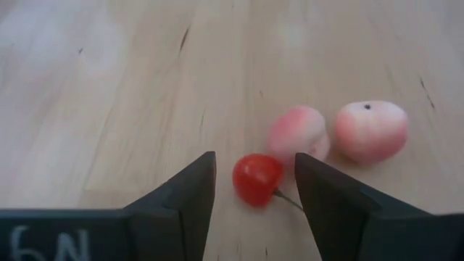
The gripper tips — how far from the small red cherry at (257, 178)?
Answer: 0.007 m
